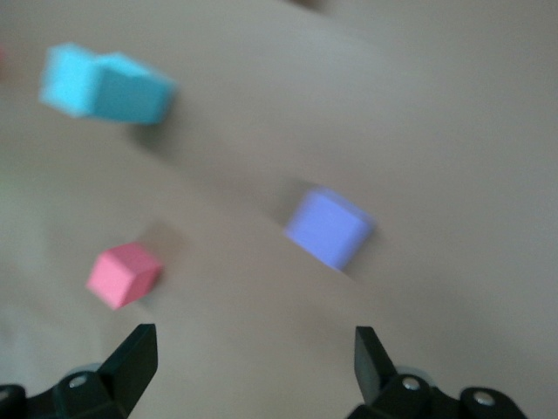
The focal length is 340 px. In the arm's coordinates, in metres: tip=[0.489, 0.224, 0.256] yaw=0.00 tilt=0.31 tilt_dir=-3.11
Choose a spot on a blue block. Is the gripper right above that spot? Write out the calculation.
Blue block: pixel (113, 87)
Spot straight below the gripper: (327, 245)
Gap right in the picture ≈ -0.249 m
Gap up in the picture ≈ 0.175 m
Picture right, in the arm's axes = (cos(yaw), sin(yaw)) = (cos(0.00), sin(0.00)) = (1.000, 0.000)
Picture up, in the arm's axes = (-sin(yaw), cos(yaw)) = (0.000, 1.000)
Move = gap right × picture right + gap up × picture up = -0.249 × (1.000, 0.000) + 0.175 × (0.000, 1.000) = (-0.249, 0.175) m
Target = tip + move = (0.489, 0.224) + (-0.249, 0.175) = (0.240, 0.399) m
Length of the move = √((-0.249)² + 0.175²) = 0.304 m
Lined up (within 0.02 m)? 0.304 ≥ 0.02, so no
